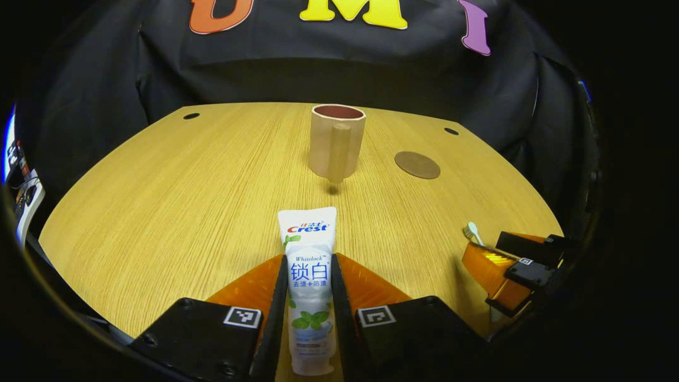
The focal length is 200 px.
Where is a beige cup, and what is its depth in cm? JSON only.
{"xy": [336, 120], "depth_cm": 23.0}
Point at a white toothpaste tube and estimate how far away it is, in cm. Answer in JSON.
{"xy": [305, 225], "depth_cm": 15.3}
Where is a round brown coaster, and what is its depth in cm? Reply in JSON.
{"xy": [417, 164], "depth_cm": 32.7}
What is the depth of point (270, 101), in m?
0.600
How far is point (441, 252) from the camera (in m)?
0.182
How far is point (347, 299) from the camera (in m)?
0.083
